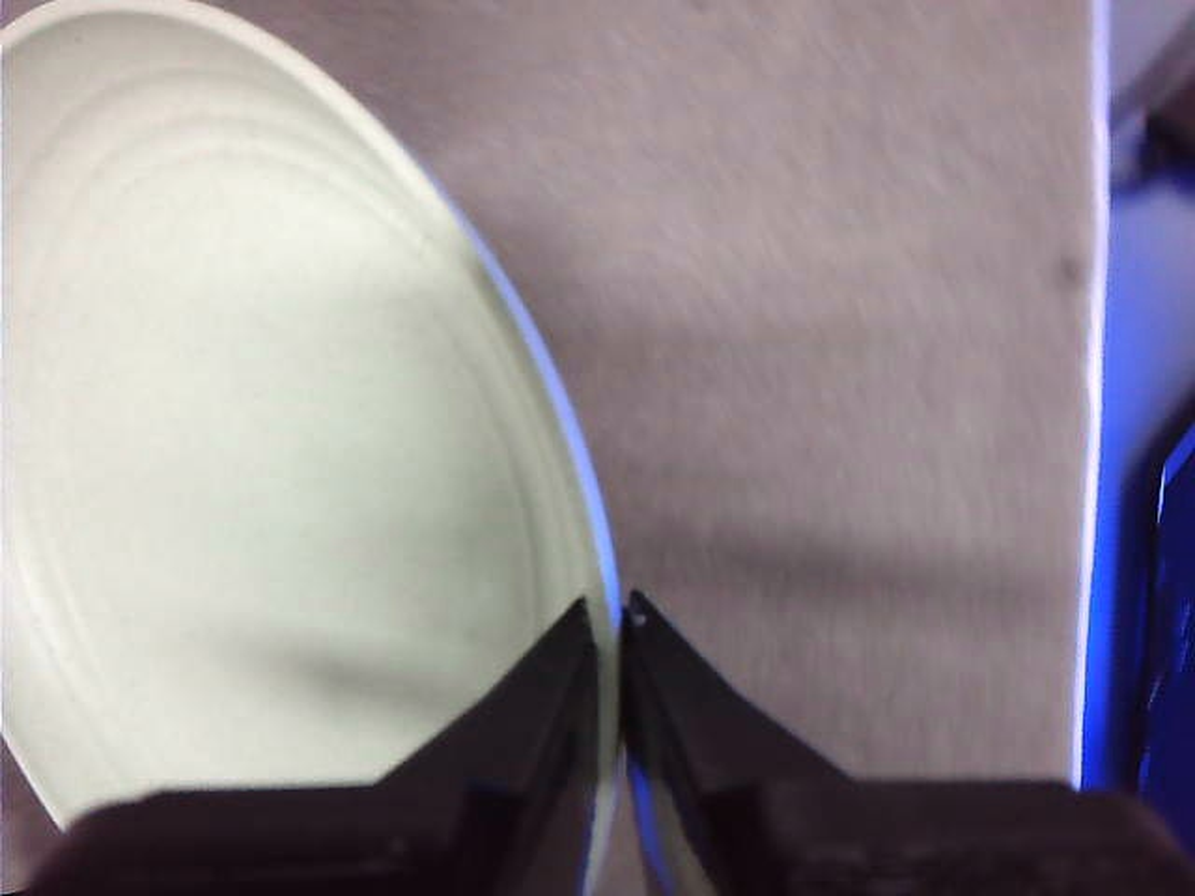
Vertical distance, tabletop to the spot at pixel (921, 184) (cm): 0.0
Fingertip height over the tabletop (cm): 16.3
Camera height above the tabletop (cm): 27.6
